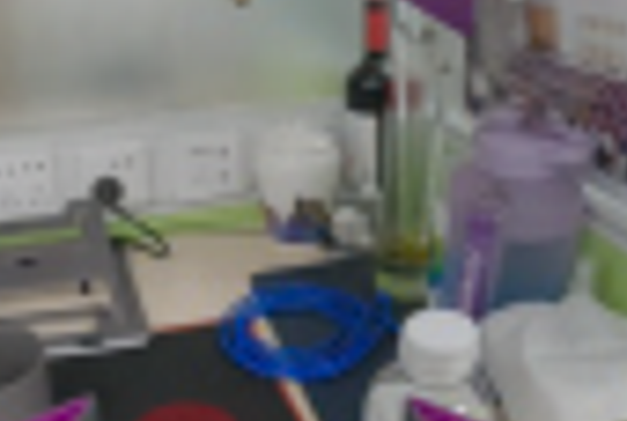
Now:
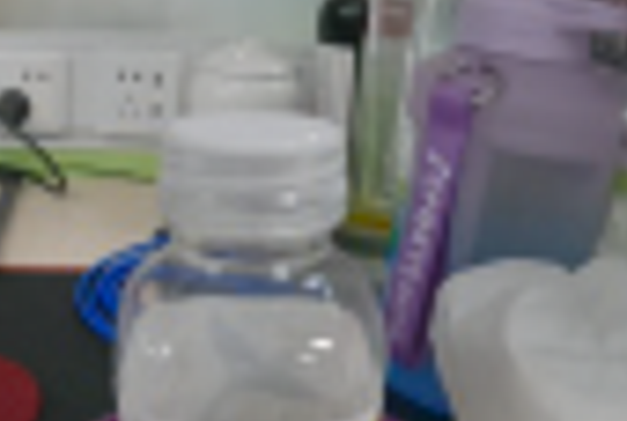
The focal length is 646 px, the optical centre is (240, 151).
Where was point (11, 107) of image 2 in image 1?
[107, 190]
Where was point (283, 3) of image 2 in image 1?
[315, 74]
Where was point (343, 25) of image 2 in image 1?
[365, 96]
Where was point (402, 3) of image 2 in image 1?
[416, 85]
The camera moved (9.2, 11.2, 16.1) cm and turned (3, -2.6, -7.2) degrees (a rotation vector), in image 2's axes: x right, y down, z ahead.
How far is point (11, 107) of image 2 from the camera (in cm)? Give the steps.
In image 1: (107, 190)
Lens distortion: too large to triangulate
Depth ≈ 59.7 cm
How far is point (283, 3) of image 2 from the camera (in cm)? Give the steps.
In image 1: (315, 74)
Lens distortion: small
Corrected for the turn = (315, 74) rotated by (-3, 2.6, 7.2) degrees = (351, 119)
Shift in y = 119 − 3 = 116 px
Pixels from centre = 119 − 151 = -32 px
Depth = (focal length × move down − pixels from centre × move ahead) ÷ shift = (646 × 11.2 − (-32) × 16.1) ÷ 116 = (7235.2 − (-515.2)) ÷ 116 = 7750.4 ÷ 116 = 66.8 cm
